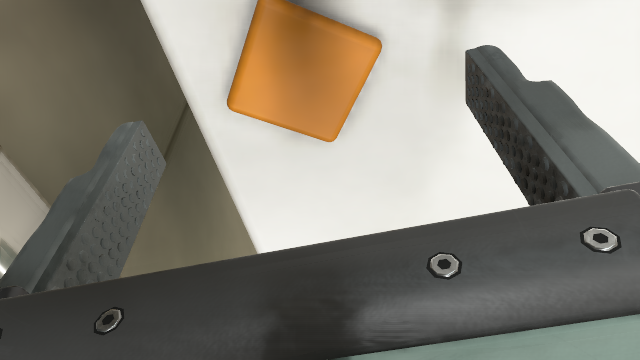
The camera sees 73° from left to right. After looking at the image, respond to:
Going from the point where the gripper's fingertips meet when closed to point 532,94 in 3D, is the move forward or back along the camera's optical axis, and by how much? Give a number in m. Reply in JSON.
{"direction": "back", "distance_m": 0.042}

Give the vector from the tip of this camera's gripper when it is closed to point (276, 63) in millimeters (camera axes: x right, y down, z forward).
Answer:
(-12, -22, 21)

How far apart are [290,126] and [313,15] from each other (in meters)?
0.049

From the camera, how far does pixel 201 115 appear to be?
194mm

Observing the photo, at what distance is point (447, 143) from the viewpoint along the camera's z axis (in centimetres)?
20.9

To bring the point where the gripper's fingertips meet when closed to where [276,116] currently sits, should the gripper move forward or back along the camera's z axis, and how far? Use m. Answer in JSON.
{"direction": "forward", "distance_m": 0.036}

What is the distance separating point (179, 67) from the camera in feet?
0.590

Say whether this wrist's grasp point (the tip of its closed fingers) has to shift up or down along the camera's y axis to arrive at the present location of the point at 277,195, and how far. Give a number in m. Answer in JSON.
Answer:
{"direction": "down", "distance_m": 0.032}

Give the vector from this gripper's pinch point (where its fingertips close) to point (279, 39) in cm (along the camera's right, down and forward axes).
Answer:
(-1.0, -3.0, 1.5)

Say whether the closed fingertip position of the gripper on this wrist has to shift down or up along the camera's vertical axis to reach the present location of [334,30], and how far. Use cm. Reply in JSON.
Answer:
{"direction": "up", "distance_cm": 3.3}

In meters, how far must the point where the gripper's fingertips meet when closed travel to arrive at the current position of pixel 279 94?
0.033

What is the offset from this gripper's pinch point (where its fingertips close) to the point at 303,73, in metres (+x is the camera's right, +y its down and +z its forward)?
(-0.001, -0.019, 0.024)

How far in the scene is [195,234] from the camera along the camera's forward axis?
397 mm

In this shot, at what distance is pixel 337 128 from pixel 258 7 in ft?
0.199

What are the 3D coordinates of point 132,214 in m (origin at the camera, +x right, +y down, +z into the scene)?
(-0.057, 0.011, 0.131)

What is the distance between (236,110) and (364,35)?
2.43 inches

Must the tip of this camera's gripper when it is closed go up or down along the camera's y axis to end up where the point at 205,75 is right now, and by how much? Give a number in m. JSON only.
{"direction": "up", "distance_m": 0.020}

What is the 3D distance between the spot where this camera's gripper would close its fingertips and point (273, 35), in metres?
0.036

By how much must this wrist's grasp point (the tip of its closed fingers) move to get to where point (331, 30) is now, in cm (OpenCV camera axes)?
(1.0, -3.3, 1.4)

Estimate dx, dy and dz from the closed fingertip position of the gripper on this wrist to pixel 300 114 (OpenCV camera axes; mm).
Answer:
(-3, -4, 36)
